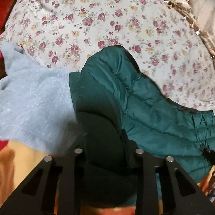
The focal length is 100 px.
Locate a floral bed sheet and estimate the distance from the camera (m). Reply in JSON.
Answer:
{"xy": [93, 24], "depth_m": 0.241}

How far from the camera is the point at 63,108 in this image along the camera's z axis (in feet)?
0.649

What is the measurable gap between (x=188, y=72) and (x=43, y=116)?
52.7 centimetres

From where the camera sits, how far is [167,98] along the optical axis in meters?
0.337

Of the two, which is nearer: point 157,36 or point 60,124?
point 60,124

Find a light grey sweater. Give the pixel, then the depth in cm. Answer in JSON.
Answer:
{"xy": [32, 102], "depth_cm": 15.1}

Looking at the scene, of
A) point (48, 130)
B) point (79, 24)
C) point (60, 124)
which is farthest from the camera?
point (79, 24)

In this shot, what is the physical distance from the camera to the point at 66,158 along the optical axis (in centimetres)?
7.1

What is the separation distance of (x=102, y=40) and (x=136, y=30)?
0.383 feet

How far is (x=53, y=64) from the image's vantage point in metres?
0.248

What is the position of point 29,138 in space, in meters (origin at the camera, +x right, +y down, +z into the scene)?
(-0.126, 0.049, 0.123)

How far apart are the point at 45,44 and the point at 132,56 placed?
0.275 metres

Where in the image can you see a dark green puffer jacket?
(159, 112)

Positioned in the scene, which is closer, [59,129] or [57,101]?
[59,129]

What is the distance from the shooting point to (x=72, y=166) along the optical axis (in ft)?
0.204

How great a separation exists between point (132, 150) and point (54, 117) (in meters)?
0.159

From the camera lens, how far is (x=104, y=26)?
244 millimetres

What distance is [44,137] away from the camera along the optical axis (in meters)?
0.148

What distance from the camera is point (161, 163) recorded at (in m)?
0.067

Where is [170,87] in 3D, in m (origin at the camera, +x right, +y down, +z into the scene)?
(0.239, -0.075, 0.330)
